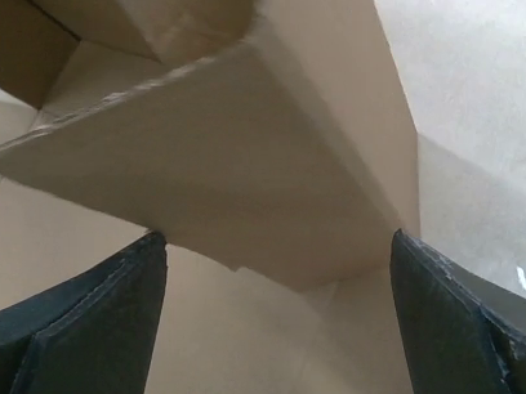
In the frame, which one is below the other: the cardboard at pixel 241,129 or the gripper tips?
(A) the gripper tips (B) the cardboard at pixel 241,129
A
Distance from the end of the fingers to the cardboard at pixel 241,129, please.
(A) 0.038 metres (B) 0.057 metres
B
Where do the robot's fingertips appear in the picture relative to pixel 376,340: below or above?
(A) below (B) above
B
